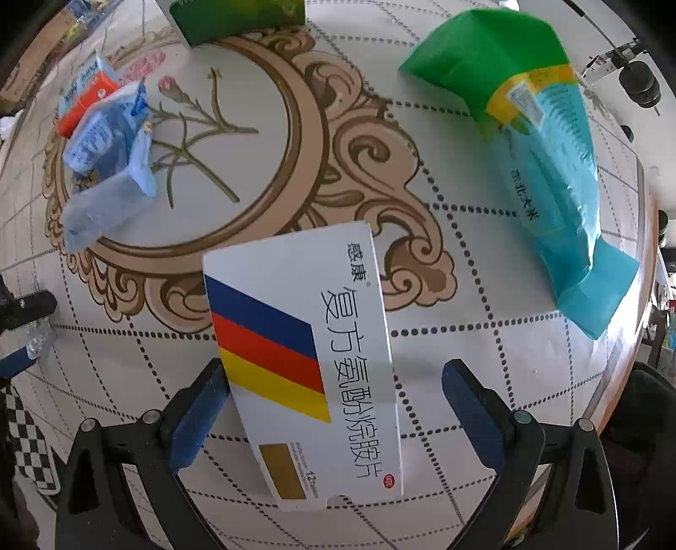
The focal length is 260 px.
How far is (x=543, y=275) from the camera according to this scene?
0.150 meters

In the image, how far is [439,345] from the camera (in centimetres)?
14.9

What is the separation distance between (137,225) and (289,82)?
5.70 inches

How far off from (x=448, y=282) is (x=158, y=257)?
0.184 metres

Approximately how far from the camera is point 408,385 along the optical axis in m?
0.150

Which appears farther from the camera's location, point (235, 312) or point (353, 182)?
point (353, 182)

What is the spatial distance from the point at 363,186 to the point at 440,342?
105 mm

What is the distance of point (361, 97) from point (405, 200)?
0.080 m

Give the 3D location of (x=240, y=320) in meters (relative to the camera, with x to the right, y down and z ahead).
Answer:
(-0.036, 0.012, 0.091)

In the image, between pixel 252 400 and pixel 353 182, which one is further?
pixel 353 182

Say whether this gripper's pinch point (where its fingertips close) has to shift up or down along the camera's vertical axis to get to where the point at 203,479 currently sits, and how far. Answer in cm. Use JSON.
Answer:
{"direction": "down", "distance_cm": 11.8}

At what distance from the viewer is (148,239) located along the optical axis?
138 mm

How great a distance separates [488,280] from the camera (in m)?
0.148

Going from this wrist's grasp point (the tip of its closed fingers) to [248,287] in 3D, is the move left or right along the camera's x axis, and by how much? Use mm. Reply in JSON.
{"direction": "left", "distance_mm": 34}

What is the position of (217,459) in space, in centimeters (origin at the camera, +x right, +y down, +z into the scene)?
(-8.8, 12.5, 14.3)

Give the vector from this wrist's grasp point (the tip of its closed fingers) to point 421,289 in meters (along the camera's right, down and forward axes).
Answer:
(0.048, -0.035, 0.018)

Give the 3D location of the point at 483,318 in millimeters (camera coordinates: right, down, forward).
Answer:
(95, 21, 150)

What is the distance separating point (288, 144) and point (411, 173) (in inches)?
3.06

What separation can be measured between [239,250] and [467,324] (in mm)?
137

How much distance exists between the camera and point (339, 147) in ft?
0.466

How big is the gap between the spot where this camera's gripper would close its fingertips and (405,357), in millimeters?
44

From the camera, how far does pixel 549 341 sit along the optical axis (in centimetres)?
15.3

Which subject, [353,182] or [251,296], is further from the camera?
[353,182]

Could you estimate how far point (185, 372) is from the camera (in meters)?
0.141

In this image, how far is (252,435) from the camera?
9.4 cm
